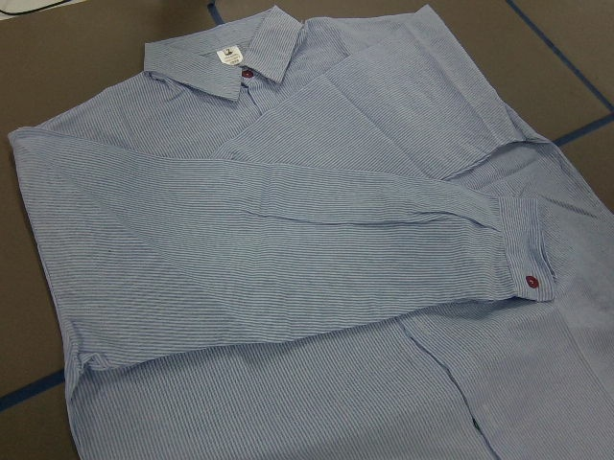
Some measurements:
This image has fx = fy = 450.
The camera sees the spot at pixel (122, 134) at a depth of 0.446 meters.
The picture puts the spot at pixel (169, 355) at a depth of 0.359 meters.
The distance from the camera to the spot at pixel (217, 74) is 0.493 meters.
